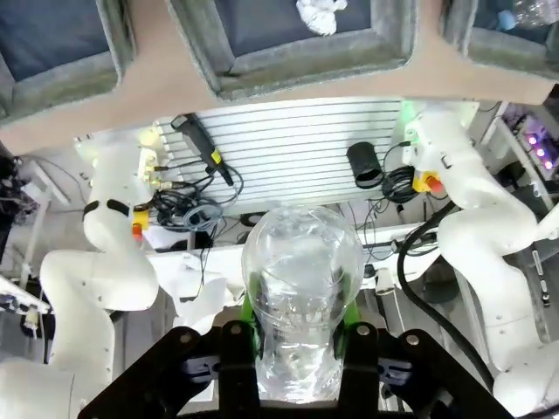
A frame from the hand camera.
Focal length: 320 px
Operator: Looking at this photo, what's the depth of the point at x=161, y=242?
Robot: 91.2 cm
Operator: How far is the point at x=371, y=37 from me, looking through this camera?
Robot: 39.9 cm
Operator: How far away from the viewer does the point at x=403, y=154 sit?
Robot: 78.1 cm
